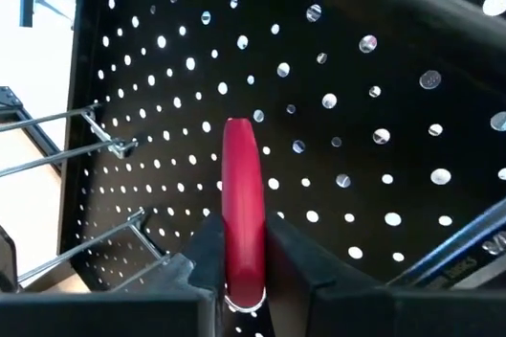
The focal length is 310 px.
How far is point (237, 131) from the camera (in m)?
0.114
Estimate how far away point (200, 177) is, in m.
0.197
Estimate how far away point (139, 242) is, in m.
0.268
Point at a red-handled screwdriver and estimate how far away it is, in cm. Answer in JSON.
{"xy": [243, 191], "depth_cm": 9.9}
